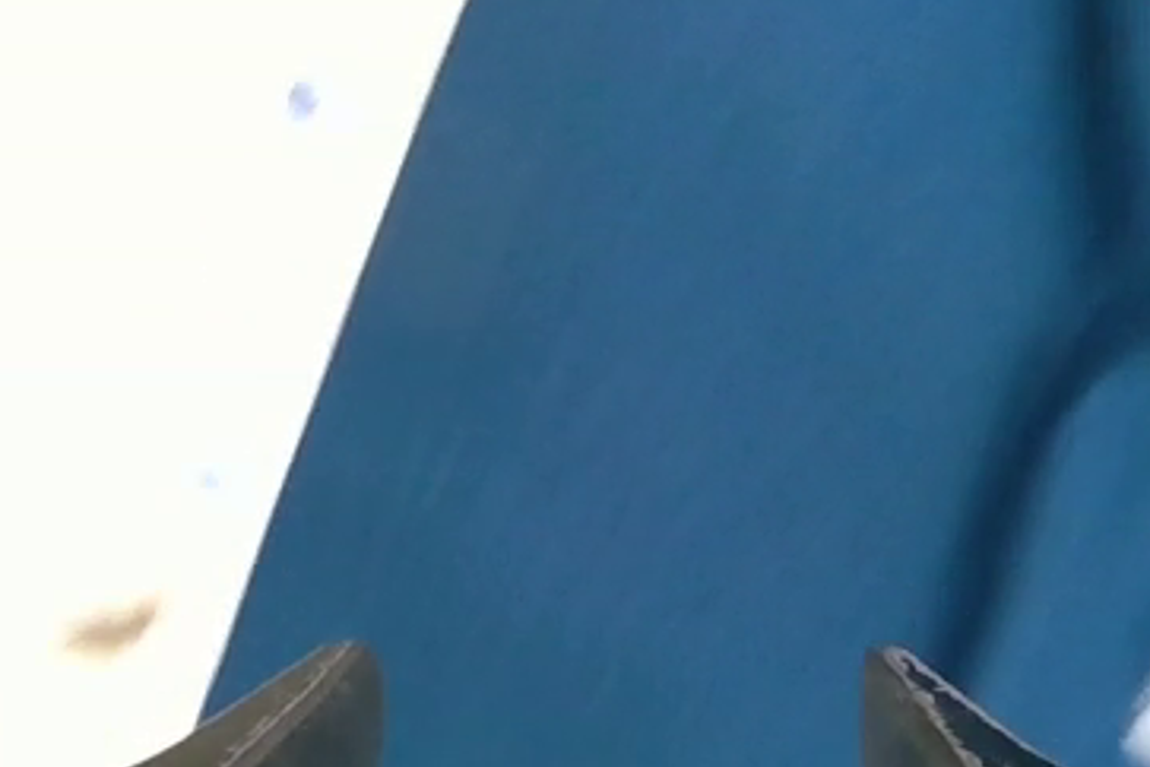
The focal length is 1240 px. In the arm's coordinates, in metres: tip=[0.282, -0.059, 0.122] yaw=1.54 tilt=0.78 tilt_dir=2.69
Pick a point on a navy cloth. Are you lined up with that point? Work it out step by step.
Navy cloth: at (939, 74)
Where the gripper would land if lowered vertically: (427, 519)
Gap right in the image ~ 0.118 m
Gap up in the image ~ 0.095 m
Image right, in the arm's axes = (cos(yaw), sin(yaw)) = (cos(1.54), sin(1.54)) = (0.031, 1.000)
Image up, in the arm's axes = (-sin(yaw), cos(yaw)) = (-1.000, 0.031)
Move = gap right * image right + gap up * image up = 0.118 * (0.031, 1.000) + 0.095 * (-1.000, 0.031) = (-0.091, 0.121) m
Goal = tip + move = (0.282, -0.059) + (-0.091, 0.121) = (0.191, 0.062) m
Distance to move = sqrt((-0.091)**2 + 0.121**2) = 0.151 m
Lined up (within 0.02 m)? 0.151 >= 0.02, so no
